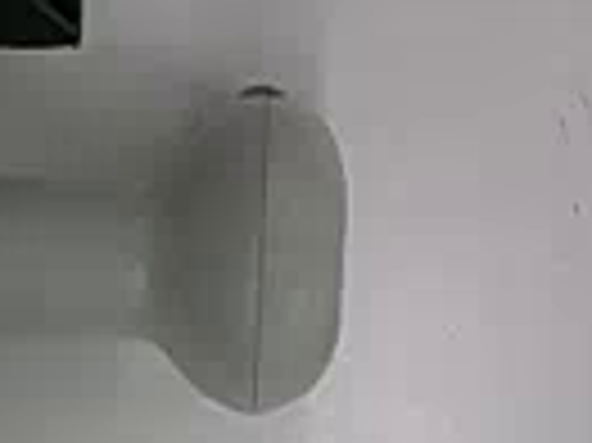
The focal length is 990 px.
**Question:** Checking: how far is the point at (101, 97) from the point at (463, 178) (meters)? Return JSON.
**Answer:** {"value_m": 0.113}

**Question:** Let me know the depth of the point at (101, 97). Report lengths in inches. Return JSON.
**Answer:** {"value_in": 9.5}

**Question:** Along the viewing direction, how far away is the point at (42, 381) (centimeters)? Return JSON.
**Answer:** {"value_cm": 24.1}

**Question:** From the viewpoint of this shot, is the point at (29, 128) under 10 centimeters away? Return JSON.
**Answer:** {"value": false}

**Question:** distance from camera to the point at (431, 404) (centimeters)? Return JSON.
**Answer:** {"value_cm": 30.3}

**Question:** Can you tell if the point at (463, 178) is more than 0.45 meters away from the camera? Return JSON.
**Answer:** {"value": false}

